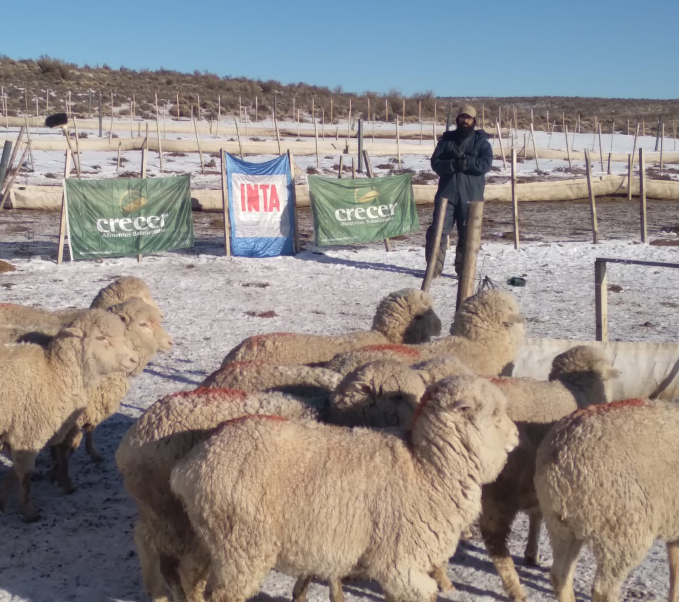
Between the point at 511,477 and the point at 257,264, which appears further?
the point at 257,264

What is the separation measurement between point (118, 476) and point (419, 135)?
3557 centimetres

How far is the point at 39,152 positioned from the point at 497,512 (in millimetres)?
25270

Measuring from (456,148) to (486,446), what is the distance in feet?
27.3

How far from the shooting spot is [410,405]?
410 centimetres

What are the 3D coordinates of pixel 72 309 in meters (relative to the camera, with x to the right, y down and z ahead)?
(-2.61, 0.08, 7.17)

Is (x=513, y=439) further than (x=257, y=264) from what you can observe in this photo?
No

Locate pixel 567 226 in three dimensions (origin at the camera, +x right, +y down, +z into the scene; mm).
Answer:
(5385, -1762, 17328)

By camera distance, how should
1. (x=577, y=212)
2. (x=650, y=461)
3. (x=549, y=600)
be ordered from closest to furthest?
(x=650, y=461) → (x=549, y=600) → (x=577, y=212)

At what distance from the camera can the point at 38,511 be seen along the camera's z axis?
495 cm

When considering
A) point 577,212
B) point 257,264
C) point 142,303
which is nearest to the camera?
point 142,303

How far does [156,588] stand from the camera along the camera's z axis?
390 centimetres

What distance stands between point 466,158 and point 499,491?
778 centimetres

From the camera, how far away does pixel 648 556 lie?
444 centimetres

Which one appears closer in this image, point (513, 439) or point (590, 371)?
point (513, 439)

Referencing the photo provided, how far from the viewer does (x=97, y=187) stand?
40.7ft

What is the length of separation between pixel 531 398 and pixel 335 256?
9.54 meters

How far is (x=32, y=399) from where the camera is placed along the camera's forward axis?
488 cm

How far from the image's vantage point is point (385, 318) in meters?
6.16

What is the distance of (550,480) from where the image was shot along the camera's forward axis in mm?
3521

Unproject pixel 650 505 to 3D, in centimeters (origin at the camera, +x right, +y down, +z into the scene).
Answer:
(147, 97, 346)

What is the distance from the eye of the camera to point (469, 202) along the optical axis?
902cm

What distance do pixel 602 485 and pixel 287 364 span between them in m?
2.08
